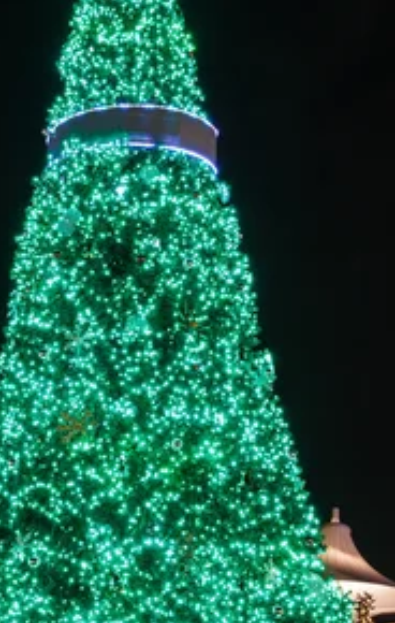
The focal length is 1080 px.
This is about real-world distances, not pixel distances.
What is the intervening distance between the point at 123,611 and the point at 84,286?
3277 mm

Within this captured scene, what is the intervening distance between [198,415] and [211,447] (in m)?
0.33

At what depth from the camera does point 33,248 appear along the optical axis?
11.5 metres

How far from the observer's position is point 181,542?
32.1ft

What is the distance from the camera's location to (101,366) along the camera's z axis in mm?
10508

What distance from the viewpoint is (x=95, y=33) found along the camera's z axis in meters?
12.4

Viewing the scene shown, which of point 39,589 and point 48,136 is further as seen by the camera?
point 48,136

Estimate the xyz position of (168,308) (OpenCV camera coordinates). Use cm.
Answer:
(-29, -3, 1081)

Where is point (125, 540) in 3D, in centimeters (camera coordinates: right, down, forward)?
(-65, 207, 968)

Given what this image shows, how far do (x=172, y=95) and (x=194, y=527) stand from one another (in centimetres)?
502

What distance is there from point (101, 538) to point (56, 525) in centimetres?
49

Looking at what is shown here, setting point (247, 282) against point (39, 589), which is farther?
point (247, 282)

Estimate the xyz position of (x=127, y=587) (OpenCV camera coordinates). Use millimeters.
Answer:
(-619, 2446, 9476)

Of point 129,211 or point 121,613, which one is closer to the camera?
point 121,613

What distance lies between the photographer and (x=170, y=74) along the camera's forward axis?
485 inches

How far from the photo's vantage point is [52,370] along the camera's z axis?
1057 centimetres

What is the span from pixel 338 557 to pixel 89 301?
17668mm

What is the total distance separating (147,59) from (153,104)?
2.20 feet

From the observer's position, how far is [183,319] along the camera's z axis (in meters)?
10.8

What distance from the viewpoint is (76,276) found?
10989mm

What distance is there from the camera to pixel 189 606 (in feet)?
31.1
